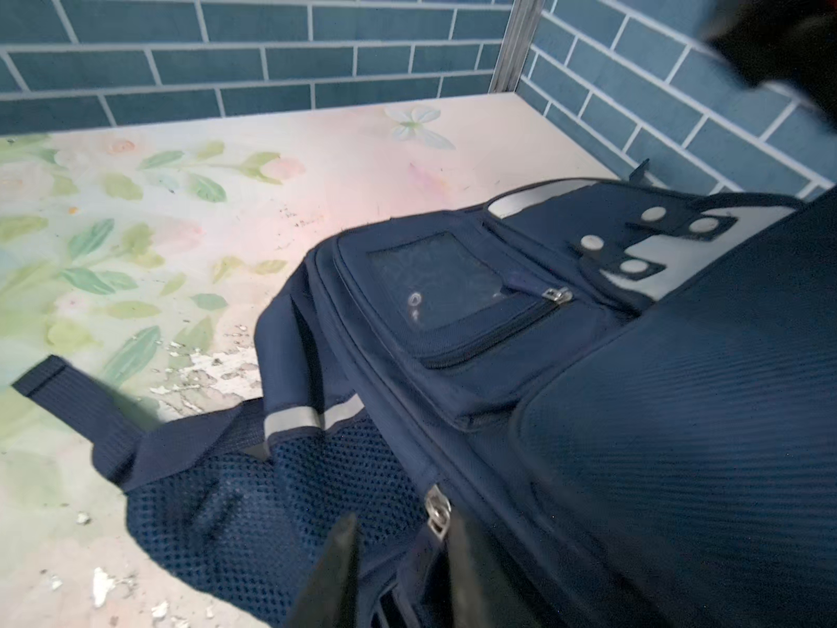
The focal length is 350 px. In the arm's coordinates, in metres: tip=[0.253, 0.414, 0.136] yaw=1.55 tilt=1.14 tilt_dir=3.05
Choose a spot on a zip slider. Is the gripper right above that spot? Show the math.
Zip slider: at (521, 282)
Spot straight below the gripper: (363, 578)
Gap right in the image ~ 0.082 m
Gap up in the image ~ 0.132 m
Image right, in the arm's axes = (cos(yaw), sin(yaw)) = (cos(1.55), sin(1.55)) = (0.021, 1.000)
Image up, in the arm's axes = (-sin(yaw), cos(yaw)) = (-1.000, 0.021)
Move = gap right * image right + gap up * image up = 0.082 * (0.021, 1.000) + 0.132 * (-1.000, 0.021) = (-0.130, 0.085) m
Target = tip + move = (0.253, 0.414) + (-0.130, 0.085) = (0.123, 0.499) m
Length of the move = sqrt((-0.130)**2 + 0.085**2) = 0.155 m
Lined up (within 0.02 m)? 0.155 >= 0.02, so no
